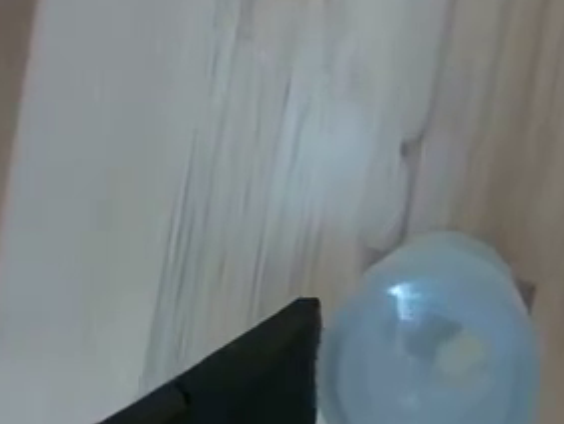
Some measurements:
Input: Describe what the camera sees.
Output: The view looks down on a light wood-grain surface with some streaks and a soft glare. A pale, translucent rounded object is at the lower right, and a black pointed gripper finger reaches in from the bottom edge. The image is somewhat blurry.
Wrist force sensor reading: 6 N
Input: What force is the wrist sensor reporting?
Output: 6 N
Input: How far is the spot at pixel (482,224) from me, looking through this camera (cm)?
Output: 14.2
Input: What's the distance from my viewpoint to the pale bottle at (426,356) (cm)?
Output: 8.6
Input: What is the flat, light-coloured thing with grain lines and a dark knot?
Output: A wooden or wood-look surface
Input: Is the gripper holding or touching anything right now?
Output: It doesn't clearly hold anything, though its black finger is right beside a pale, rounded object and may be touching it.
